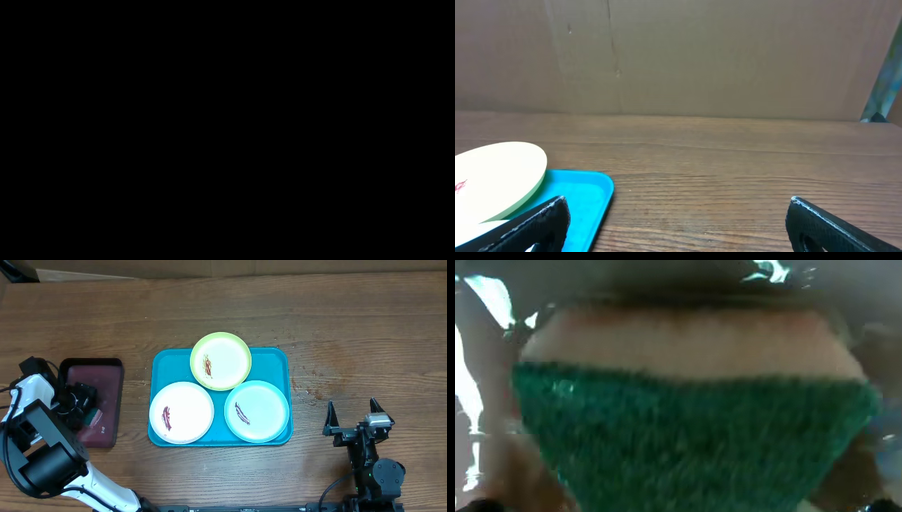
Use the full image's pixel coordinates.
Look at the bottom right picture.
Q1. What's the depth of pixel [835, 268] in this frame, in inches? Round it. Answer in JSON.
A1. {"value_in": 3}

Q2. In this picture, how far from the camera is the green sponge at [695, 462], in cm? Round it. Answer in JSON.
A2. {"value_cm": 7}

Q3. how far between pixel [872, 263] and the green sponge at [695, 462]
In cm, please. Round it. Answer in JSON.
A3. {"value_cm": 5}

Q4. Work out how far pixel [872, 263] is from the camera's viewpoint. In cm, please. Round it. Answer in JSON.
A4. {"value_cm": 7}

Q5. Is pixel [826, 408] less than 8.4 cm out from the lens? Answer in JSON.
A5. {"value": true}

